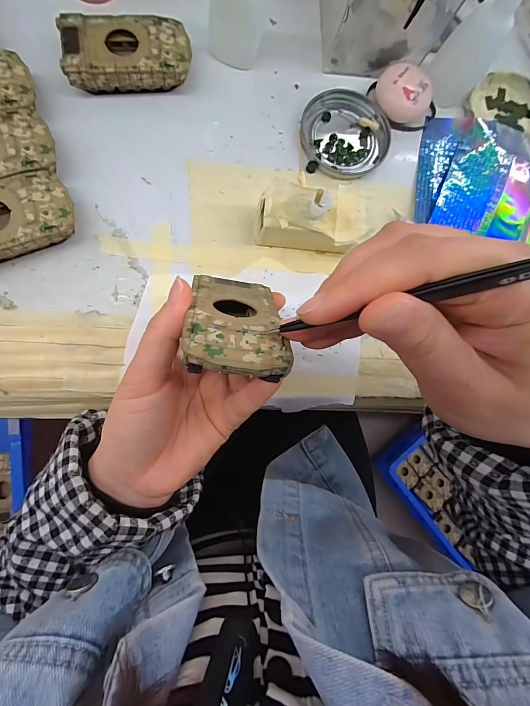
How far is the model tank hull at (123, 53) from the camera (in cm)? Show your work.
Edges: (61, 53), (191, 56)
Actual span ≈ 10.6 cm
Apparent span = √((191 − 61)² + (56 − 53)²) = 130 px
Focal length ≈ 330 px
Distance = focal length × actual span ÷ apparent span = 330 × 10.6 ÷ 130 = 26.9 cm
